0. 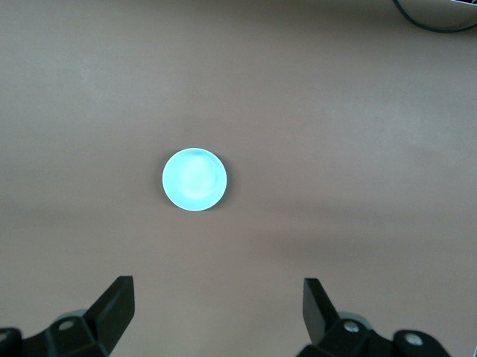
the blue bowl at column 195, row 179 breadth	123 millimeters.
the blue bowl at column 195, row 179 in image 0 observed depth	571 millimeters.
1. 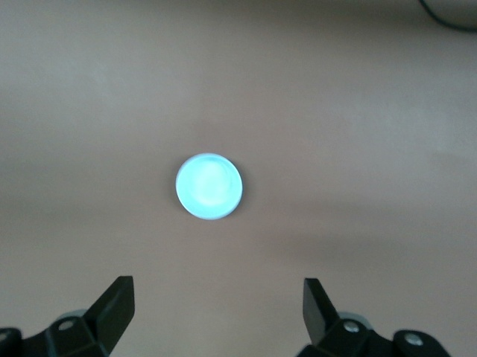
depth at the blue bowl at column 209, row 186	560 millimeters.
